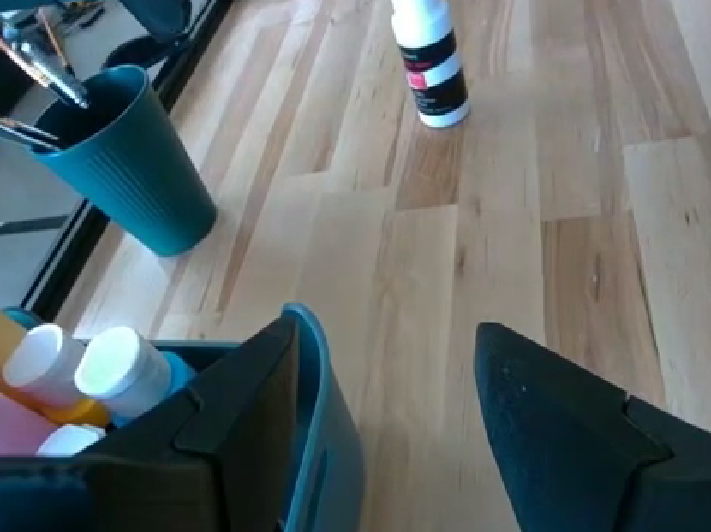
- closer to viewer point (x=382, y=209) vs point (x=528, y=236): Point (x=528, y=236).
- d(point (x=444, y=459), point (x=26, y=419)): 16.0 centimeters.
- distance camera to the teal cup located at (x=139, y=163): 31.6 centimeters.
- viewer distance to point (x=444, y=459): 23.5 centimeters.
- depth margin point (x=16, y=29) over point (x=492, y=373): 20.7 centimeters.
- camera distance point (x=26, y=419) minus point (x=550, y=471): 10.9 centimeters.
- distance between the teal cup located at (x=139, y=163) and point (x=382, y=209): 14.5 centimeters.
